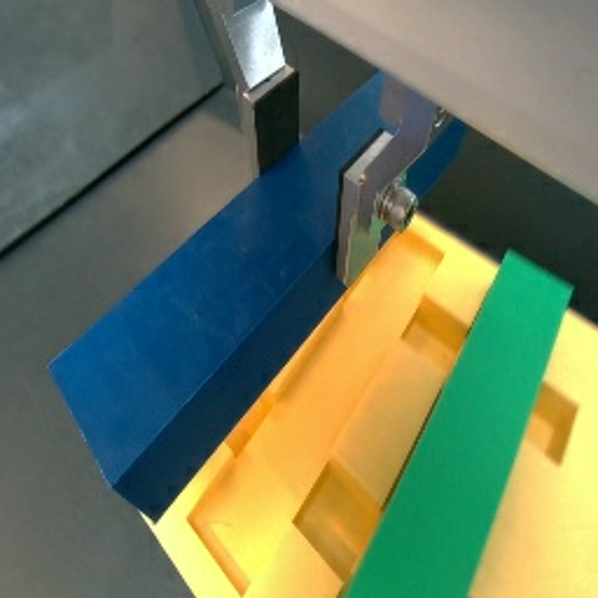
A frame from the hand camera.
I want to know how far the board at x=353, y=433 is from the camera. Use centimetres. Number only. 19.8
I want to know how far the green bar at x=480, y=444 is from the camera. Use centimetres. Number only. 16.5
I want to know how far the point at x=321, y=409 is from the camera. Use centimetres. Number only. 21.3
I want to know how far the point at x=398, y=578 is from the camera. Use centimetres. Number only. 14.3
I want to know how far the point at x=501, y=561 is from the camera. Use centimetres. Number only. 16.7
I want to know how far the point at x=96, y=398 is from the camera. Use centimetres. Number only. 11.3
